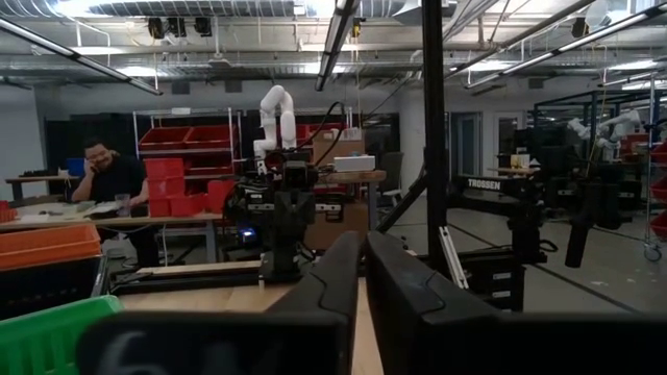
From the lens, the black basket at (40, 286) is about 247 mm away.
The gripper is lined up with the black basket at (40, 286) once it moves 229 mm to the left and 96 mm down.
